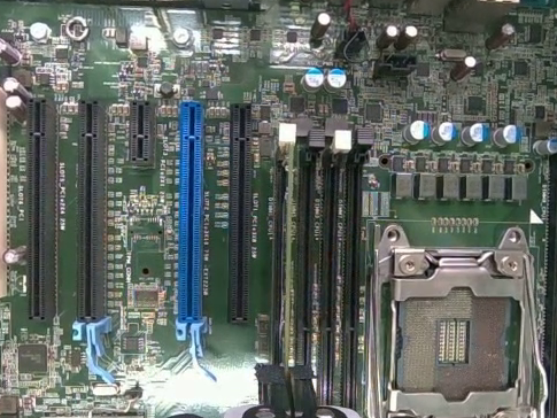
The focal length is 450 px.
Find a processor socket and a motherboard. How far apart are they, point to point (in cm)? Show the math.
Processor socket: pixel (453, 324), depth ≈ 20.0 cm
Motherboard: pixel (179, 199), depth ≈ 18.8 cm
Offset in the image plane ≈ 13.1 cm
Depth offset = 20.0 − 18.8 = 1.2 cm
Straight-line distance = √(offset in the image plane² + depth offset²) = √(13.1² + 1.2²) = 13.2 cm
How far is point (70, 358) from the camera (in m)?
0.192
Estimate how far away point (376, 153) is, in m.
0.199
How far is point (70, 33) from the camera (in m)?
0.187
